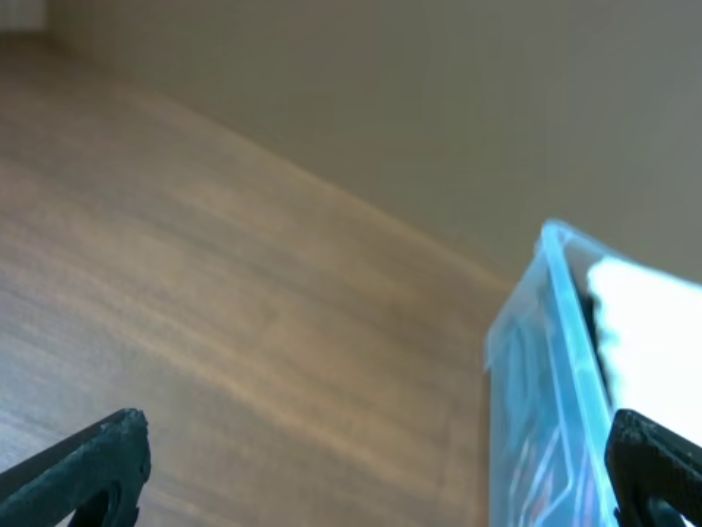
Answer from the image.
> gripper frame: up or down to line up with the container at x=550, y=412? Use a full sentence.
To aim directly at the container at x=550, y=412, the end effector must shift, in its own frame, down.
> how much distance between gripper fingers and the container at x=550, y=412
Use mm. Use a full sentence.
From the end effector fingertips to the container it is 246 mm.
